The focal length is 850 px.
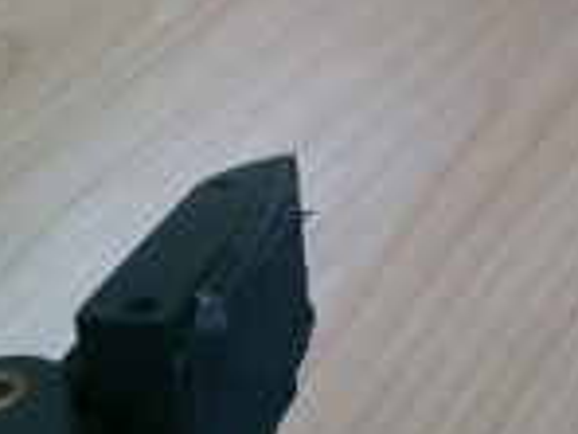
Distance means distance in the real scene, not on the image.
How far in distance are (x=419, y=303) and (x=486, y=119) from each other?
0.067 m

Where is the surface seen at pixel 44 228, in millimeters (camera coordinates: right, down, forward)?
(-50, 2, 199)

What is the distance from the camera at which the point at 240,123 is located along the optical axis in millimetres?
224

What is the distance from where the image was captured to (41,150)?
0.208 meters

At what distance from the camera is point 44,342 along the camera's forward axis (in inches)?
7.36

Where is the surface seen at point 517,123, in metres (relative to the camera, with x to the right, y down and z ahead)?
(0.068, -0.028, 0.247)

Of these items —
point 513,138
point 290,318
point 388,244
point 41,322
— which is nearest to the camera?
point 290,318

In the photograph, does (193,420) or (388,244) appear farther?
(388,244)

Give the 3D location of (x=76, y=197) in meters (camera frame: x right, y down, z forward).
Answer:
(-0.045, -0.004, 0.204)

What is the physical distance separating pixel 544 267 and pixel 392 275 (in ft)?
0.147

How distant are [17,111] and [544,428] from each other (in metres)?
0.144

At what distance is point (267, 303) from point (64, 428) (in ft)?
0.085

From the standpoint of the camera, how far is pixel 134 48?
0.748 ft

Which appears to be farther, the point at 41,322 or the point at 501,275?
the point at 501,275

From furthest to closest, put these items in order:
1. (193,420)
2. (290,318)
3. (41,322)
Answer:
(41,322) → (290,318) → (193,420)

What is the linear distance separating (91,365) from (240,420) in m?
0.016

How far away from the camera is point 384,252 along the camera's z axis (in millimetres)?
215

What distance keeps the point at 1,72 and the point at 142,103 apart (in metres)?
0.031

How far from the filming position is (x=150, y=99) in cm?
22.1

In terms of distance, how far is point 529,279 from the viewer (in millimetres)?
221

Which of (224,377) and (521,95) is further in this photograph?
(521,95)

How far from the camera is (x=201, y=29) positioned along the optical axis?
0.236 meters

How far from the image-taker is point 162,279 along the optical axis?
80mm
